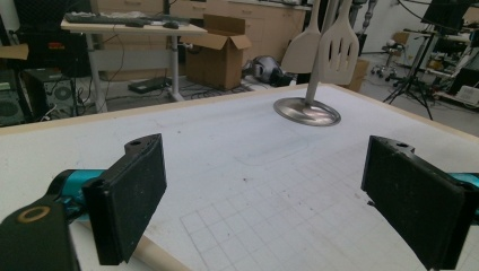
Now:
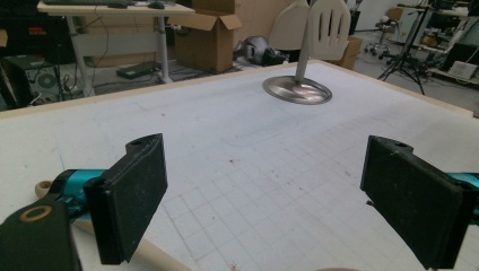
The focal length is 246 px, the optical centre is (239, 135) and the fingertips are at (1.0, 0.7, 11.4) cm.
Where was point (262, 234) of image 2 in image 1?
[275, 252]
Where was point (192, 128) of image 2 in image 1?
[207, 146]
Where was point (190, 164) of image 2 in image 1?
[205, 181]
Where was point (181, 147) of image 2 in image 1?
[196, 164]
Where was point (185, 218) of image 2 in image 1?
[202, 233]
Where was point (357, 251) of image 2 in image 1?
out of view
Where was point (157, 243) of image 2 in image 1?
[176, 256]
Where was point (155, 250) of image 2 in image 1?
[175, 262]
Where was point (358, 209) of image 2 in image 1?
[368, 231]
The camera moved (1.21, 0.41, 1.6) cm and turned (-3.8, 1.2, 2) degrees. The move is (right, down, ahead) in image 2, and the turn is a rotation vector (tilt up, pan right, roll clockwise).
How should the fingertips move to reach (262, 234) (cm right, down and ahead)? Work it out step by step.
Match in image 1: (275, 252)
Lens distortion: small, but the point shifts too little to triangulate reliably
Estimated depth ≈ 22.3 cm
Right of the camera = (x - centre x) * depth / focal length = (262 - 239) * 22.3 / 246 = 2.1 cm
Down from the camera = (y - centre y) * depth / focal length = (234 - 135) * 22.3 / 246 = 9.0 cm
Offset = (right, down, depth) - fingertips = (2.1, 9.0, 22.3) - (1.0, 0.7, 11.4) = (1.1, 8.3, 10.9) cm
If I closed now, would that point be between the fingertips? no
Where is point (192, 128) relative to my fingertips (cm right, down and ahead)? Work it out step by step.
Match in image 1: (207, 146)
Lens distortion: small
With the camera's turn undone = (207, 146) rotated by (3.8, -1.2, -2) degrees = (202, 131)
Parallax in x = 202 - 192 = 10 px
Pixels from centre = 202 - 239 = -37 px
Depth = (focal length * move right - pixels from centre * move ahead) / parallax = (246 * 1.21 - (-37) * 1.6) / 10 = (297.66 - (-59.2)) / 10 = 356.86 / 10 = 35.7 cm
Right of the camera = (x - centre x) * depth / focal length = (192 - 239) * 35.7 / 246 = -6.8 cm
Down from the camera = (y - centre y) * depth / focal length = (128 - 135) * 35.7 / 246 = -1.0 cm
Offset = (right, down, depth) - fingertips = (-6.8, -1.0, 35.7) - (1.0, 0.7, 11.4) = (-7.8, -1.7, 24.3) cm
If I closed now, would that point be between the fingertips? no
